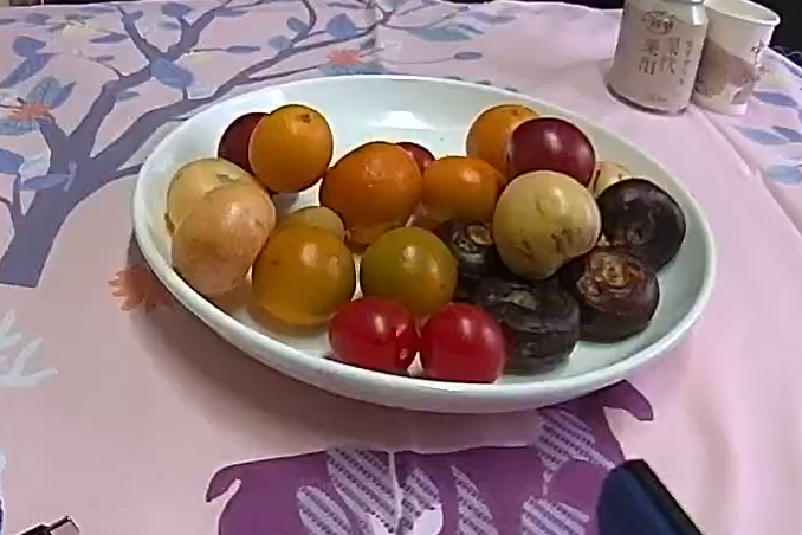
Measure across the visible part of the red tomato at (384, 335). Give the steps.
Actual size ≈ 3.0 cm
Edge pixels: (329, 324), (417, 342)
Apparent size = √((417 − 329)² + (342 − 324)²) = 90 px
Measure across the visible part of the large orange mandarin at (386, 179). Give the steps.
Actual size ≈ 4.0 cm
Edge pixels: (339, 214), (414, 160)
Apparent size = √((414 − 339)² + (214 − 160)²) = 92 px
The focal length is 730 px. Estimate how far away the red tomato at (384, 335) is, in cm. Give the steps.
Distance = focal length × actual size / apparent size = 730 × 3.0 / 90 = 24.3 cm
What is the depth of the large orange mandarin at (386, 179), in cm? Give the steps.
Distance = focal length × actual size / apparent size = 730 × 4.0 / 92 = 31.7 cm
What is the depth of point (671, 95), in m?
0.47
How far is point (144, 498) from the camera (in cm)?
22.1
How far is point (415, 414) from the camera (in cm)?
25.2
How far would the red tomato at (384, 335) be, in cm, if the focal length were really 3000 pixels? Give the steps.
Distance = focal length × actual size / apparent size = 3000 × 3.0 / 90 = 100.0 cm
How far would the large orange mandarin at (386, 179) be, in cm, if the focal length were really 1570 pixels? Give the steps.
Distance = focal length × actual size / apparent size = 1570 × 4.0 / 92 = 68.3 cm
